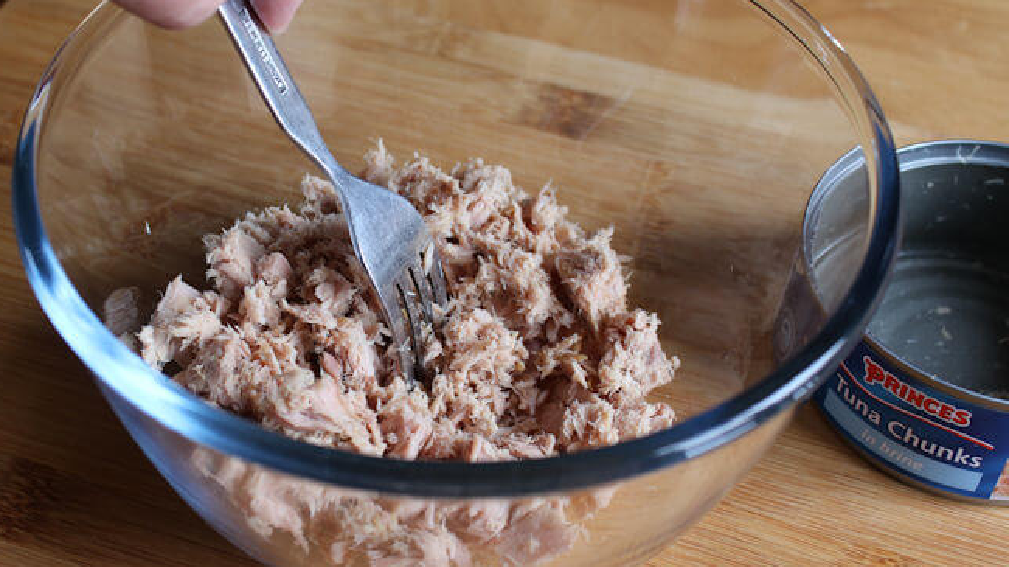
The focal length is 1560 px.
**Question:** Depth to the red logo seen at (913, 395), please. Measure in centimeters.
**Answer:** Depth: 42.0cm.

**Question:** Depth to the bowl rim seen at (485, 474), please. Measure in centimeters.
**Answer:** Depth: 33.0cm.

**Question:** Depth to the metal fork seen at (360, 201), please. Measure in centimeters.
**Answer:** Depth: 43.9cm.

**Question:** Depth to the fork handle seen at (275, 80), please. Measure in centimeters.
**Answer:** Depth: 41.7cm.

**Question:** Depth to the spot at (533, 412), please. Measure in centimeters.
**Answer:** Depth: 43.4cm.

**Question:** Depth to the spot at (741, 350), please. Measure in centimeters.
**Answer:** Depth: 43.5cm.

